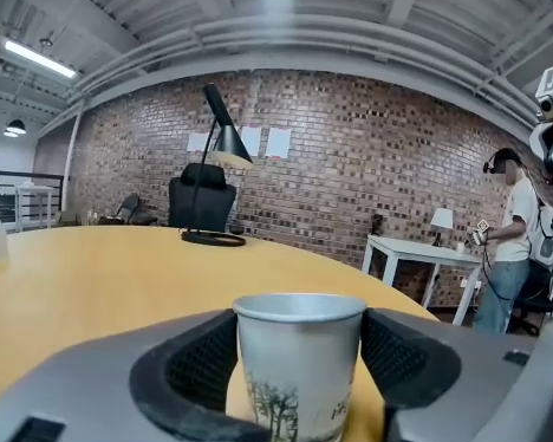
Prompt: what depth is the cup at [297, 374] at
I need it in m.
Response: 0.059 meters.

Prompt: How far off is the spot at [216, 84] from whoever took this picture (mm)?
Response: 1728 millimeters.

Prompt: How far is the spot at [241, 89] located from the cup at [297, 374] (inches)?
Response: 87.2 inches.

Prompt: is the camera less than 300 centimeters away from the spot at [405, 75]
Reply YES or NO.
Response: YES.

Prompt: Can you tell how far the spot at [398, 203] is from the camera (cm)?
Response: 143.9 centimeters.

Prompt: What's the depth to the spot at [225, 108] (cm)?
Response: 53.8 centimeters.

